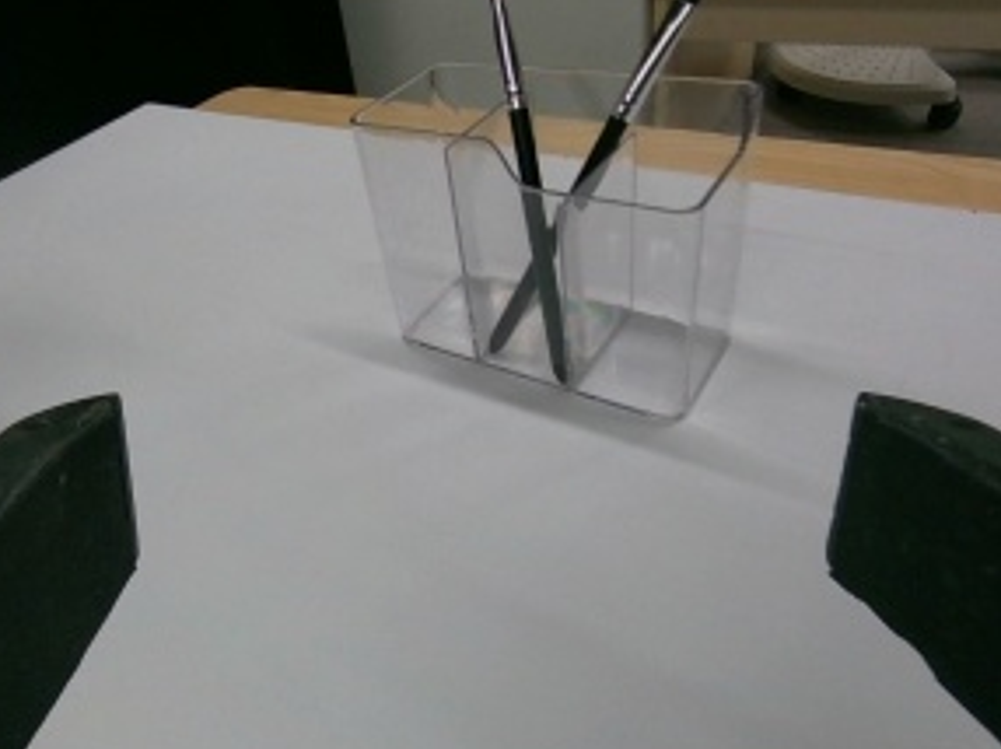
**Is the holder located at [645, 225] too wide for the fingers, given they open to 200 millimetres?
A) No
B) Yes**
A)

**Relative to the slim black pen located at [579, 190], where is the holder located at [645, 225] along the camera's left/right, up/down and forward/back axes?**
13 millimetres right, 17 millimetres down, 29 millimetres back

